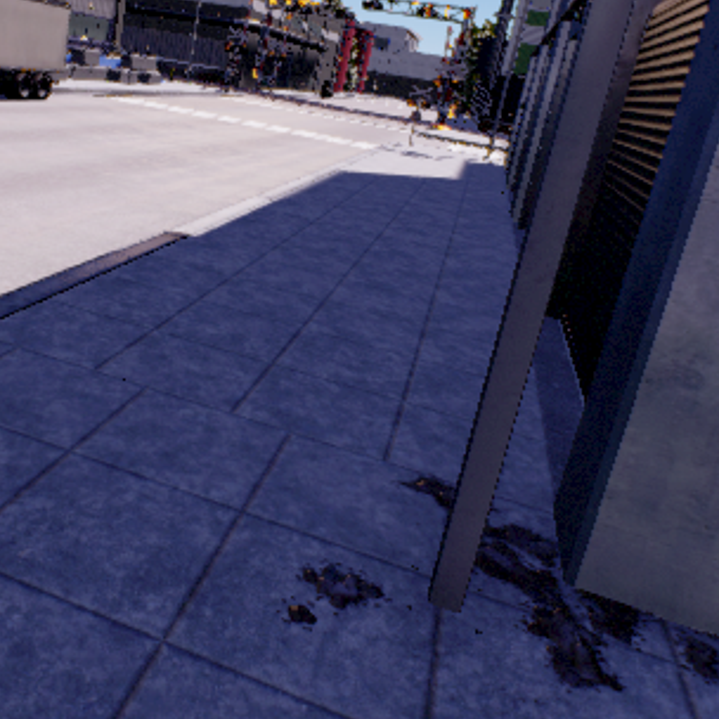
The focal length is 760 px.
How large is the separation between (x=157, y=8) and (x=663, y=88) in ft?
230

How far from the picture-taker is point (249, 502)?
5.04 meters

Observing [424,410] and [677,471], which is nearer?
[677,471]

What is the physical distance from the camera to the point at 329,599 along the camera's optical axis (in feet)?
14.4

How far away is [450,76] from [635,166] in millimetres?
52036

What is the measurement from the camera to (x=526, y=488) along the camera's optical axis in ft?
20.4

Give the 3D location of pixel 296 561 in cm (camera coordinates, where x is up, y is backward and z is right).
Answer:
(-114, -462, -41)

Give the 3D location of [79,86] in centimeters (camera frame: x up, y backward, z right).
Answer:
(1435, -3633, -1469)

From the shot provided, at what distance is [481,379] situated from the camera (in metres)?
8.22

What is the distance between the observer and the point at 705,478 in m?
4.79

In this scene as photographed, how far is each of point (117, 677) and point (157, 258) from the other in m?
7.01

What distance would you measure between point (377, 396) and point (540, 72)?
22366mm

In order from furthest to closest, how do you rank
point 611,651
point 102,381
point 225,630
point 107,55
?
point 107,55
point 102,381
point 611,651
point 225,630

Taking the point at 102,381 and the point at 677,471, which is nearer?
the point at 677,471

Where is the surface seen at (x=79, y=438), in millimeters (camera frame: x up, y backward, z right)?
(-550, -5188, -1988)

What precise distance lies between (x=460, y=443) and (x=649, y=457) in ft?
6.69

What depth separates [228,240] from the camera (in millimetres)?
11531

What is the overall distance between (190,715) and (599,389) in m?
3.29

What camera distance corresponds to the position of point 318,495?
534 centimetres

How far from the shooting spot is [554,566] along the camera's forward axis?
532 centimetres

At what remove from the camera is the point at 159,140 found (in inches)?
923

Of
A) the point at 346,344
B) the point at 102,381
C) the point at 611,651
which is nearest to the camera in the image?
the point at 611,651
